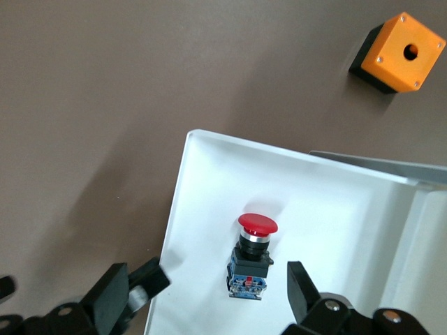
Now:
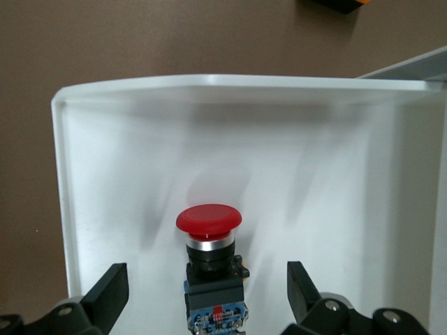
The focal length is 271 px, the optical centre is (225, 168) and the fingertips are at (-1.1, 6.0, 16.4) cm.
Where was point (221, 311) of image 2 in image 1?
[251, 280]
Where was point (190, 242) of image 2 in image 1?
[243, 233]
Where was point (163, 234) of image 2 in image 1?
[224, 224]
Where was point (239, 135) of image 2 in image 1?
[288, 177]
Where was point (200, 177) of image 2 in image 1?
[257, 196]
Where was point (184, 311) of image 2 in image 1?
[226, 274]
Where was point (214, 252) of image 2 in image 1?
[256, 243]
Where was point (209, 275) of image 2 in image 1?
[249, 256]
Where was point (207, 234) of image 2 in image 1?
[255, 232]
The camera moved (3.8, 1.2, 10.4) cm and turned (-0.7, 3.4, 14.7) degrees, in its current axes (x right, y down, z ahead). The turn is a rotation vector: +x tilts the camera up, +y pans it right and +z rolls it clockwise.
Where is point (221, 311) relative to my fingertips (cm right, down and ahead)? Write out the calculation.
Same point in image 1: (251, 280)
Lens distortion: small
With the camera's turn undone = (251, 280) rotated by (0.7, -3.4, -14.7) degrees = (262, 267)
Shift in y = 267 − 311 = -44 px
Pixels from centre = 267 − 168 = 99 px
Depth = (focal length × move down − pixels from centre × move ahead) / shift = (271 × 1.2 − 99 × 10.4) / (-44) = (325.2 − 1029.6) / (-44) = -704.4 / (-44) = 16.0 cm
Right of the camera = (x − centre x) × depth / focal length = (221 − 225) × 16.0 / 271 = -0.2 cm
Down from the camera = (y − centre y) × depth / focal length = (311 − 168) × 16.0 / 271 = 8.4 cm
From the fingertips = (right, down, depth) − fingertips = (-0.2, 8.4, 16.0) − (-1.1, 6.0, 16.4) = (0.9, 2.4, -0.4) cm
If I closed now, would that point be between the fingertips? no
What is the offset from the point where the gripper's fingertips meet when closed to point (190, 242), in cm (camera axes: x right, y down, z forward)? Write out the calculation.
Same point in image 1: (243, 233)
Lens distortion: small
With the camera's turn undone = (243, 233) rotated by (0.7, -3.4, -14.7) degrees = (242, 225)
Shift in x = 242 − 190 = 52 px
Pixels from centre = 242 − 225 = 17 px
Depth = (focal length × move right − pixels from centre × move ahead) / shift = (271 × 3.8 − 17 × 10.4) / 52 = (1029.8 − 176.8) / 52 = 853 / 52 = 16.4 cm
Right of the camera = (x − centre x) × depth / focal length = (190 − 225) × 16.4 / 271 = -2.1 cm
Down from the camera = (y − centre y) × depth / focal length = (242 − 168) × 16.4 / 271 = 4.5 cm
From the fingertips = (right, down, depth) − fingertips = (-2.1, 4.5, 16.4) − (-1.1, 6.0, 16.4) = (-1.0, -1.5, 0.0) cm
If I closed now, would that point be between the fingertips? maybe
